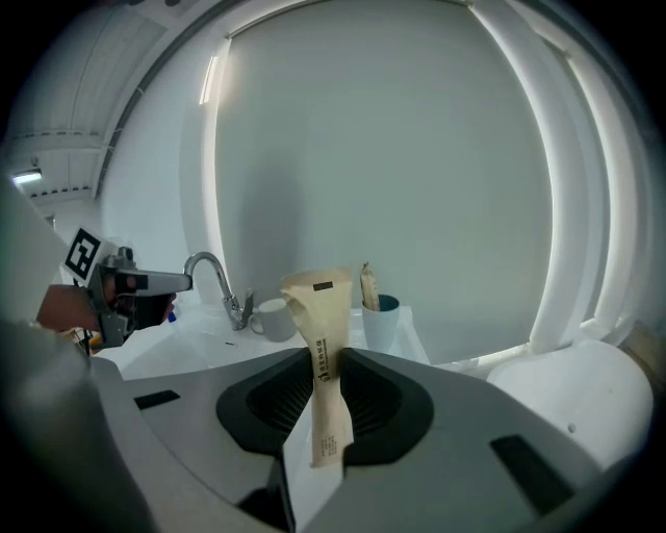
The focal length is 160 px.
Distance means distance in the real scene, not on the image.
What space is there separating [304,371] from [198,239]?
703mm

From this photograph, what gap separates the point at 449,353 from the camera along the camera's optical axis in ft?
1.808

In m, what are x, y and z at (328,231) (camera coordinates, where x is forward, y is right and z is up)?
(0.518, -0.016, 0.119)

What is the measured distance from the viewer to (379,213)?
47.1cm

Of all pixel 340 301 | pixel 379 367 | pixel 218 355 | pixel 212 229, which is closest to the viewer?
pixel 379 367

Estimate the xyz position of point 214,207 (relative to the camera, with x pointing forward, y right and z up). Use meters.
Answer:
(0.577, -0.525, 0.264)

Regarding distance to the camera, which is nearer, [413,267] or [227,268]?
[413,267]

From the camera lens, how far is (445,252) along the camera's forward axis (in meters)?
0.458

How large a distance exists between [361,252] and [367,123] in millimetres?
432

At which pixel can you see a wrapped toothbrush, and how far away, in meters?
(319,318), 0.095 meters

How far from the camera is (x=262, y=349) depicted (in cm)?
38.5

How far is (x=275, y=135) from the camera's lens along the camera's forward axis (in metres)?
0.457

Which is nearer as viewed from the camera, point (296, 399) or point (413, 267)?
point (296, 399)

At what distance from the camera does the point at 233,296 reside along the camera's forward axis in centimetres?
43.0

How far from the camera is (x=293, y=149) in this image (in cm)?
46.1

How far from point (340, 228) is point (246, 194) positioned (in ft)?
1.311

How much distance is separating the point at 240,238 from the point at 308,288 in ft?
2.066

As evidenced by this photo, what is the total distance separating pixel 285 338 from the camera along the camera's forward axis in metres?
0.382
